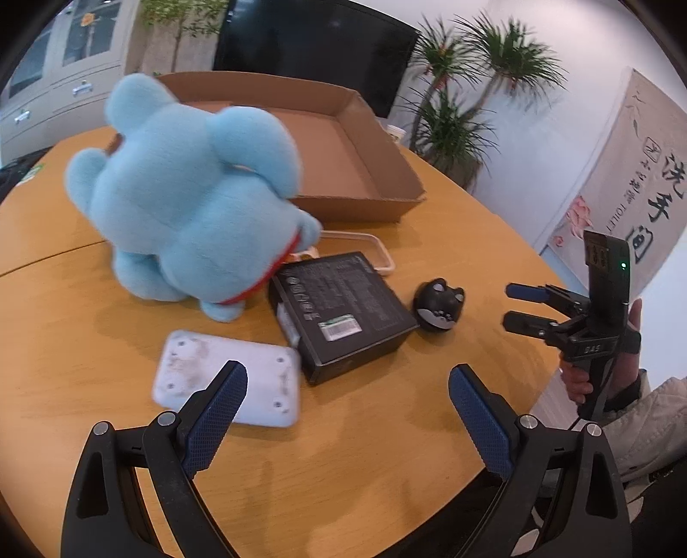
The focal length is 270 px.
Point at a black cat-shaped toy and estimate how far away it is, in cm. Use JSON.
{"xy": [440, 305], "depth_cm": 28.7}
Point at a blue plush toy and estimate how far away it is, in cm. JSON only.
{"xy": [189, 193], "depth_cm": 15.4}
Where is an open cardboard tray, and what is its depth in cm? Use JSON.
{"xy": [344, 159], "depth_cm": 50.5}
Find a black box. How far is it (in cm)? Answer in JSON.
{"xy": [339, 309], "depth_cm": 23.7}
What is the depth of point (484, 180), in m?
1.731
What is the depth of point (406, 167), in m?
0.436
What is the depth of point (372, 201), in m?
0.375
